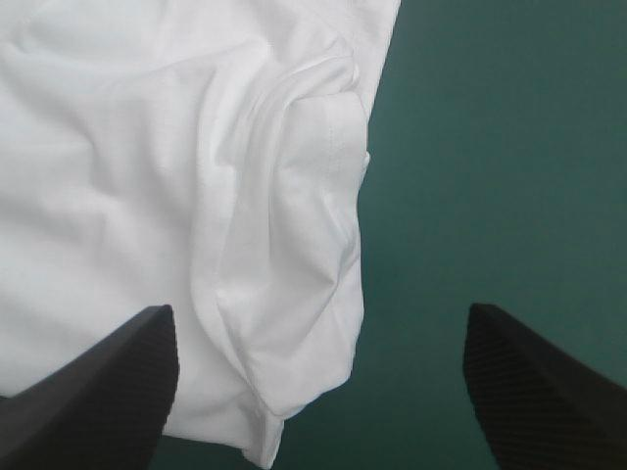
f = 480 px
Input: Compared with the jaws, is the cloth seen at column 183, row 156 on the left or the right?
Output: I'm going with left.
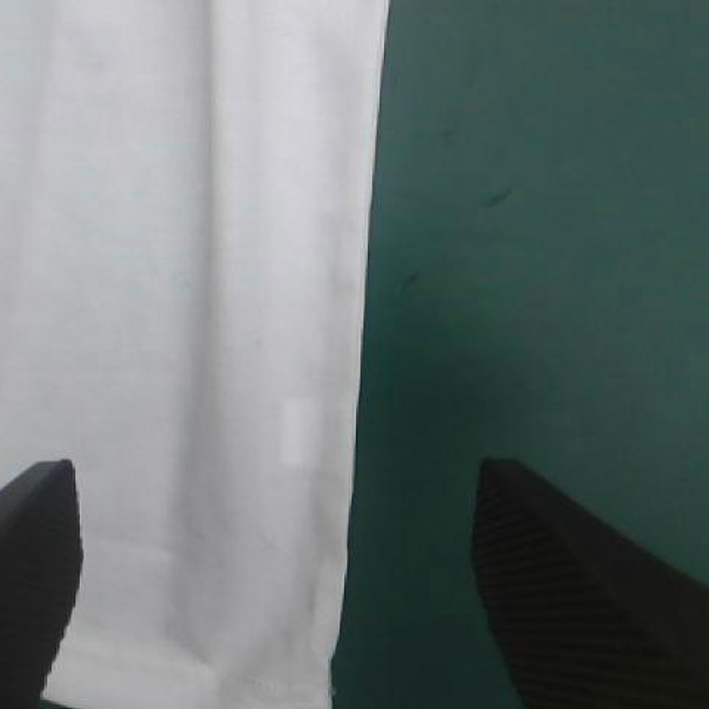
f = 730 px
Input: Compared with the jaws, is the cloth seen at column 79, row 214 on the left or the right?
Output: I'm going with left.
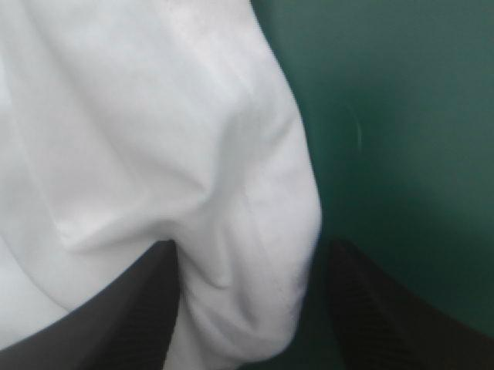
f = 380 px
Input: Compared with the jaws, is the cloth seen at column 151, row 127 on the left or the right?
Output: I'm going with left.
